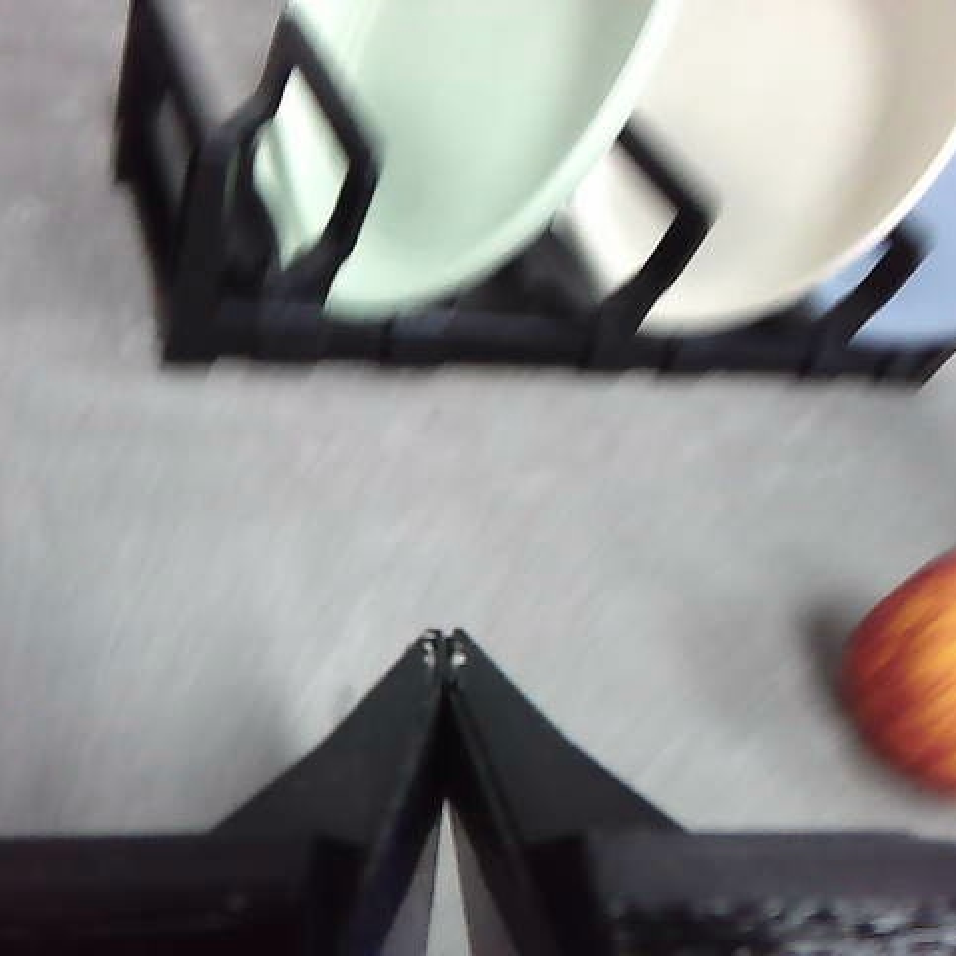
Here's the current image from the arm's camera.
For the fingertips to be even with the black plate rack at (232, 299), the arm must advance 18.2 centimetres.
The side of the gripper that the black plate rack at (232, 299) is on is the left.
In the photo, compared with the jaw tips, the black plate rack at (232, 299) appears higher.
